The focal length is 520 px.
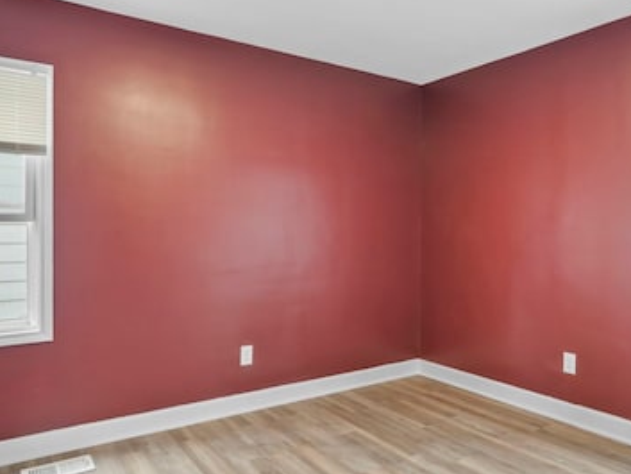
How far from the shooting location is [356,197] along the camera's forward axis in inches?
165

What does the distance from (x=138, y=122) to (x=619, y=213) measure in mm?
2952

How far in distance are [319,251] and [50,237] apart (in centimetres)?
174

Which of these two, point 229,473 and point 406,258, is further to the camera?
point 406,258

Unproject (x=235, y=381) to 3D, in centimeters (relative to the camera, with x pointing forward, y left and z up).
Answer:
(366, 51, -96)

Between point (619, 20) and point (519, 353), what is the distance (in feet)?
7.42

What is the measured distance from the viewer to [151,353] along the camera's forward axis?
11.1ft

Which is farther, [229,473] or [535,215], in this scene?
[535,215]

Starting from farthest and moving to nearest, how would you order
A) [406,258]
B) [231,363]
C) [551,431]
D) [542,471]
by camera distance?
[406,258] > [231,363] > [551,431] > [542,471]

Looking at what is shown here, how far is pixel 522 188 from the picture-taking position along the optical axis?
355cm

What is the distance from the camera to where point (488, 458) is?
279 cm

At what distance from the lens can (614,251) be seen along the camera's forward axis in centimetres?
297

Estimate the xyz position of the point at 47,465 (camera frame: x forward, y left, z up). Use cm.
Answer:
(296, 135, -117)

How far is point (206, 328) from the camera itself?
140 inches

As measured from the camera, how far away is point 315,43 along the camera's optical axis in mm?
3611

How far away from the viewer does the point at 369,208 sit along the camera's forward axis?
13.9ft

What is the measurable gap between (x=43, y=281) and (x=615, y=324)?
3.25m

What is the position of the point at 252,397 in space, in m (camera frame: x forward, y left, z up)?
(3.70, 0.40, -1.08)

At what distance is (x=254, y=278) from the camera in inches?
147

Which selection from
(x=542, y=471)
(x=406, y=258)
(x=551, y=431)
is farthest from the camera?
(x=406, y=258)

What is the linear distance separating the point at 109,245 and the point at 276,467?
61.7 inches

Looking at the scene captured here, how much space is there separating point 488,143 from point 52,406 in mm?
3236

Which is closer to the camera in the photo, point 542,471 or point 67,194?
point 542,471
